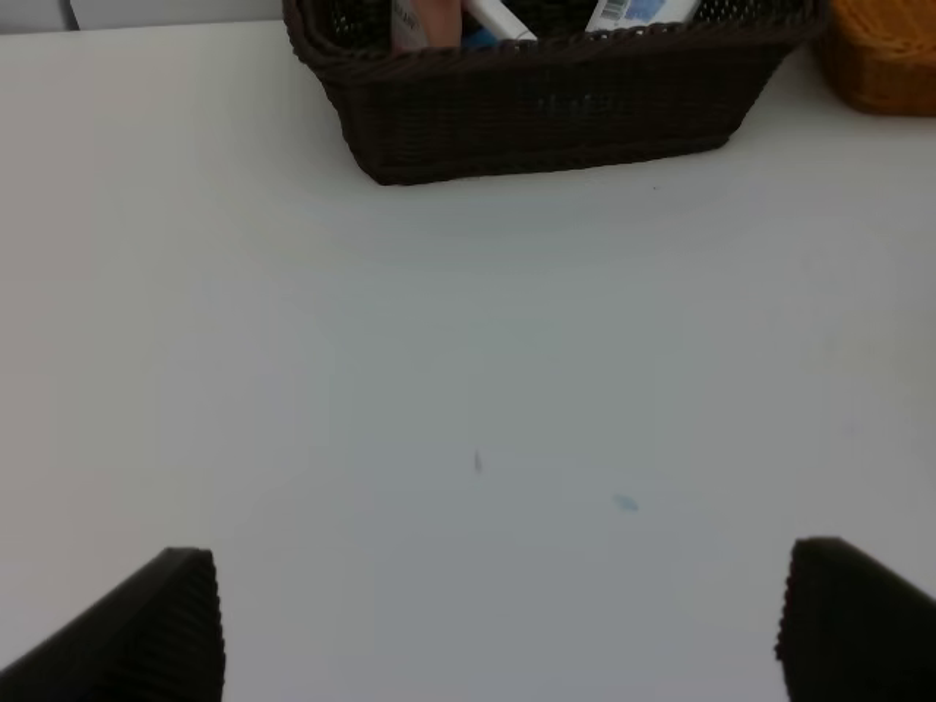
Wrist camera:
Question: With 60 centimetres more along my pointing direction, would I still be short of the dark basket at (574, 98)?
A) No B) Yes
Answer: A

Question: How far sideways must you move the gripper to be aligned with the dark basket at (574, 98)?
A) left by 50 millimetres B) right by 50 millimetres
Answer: B

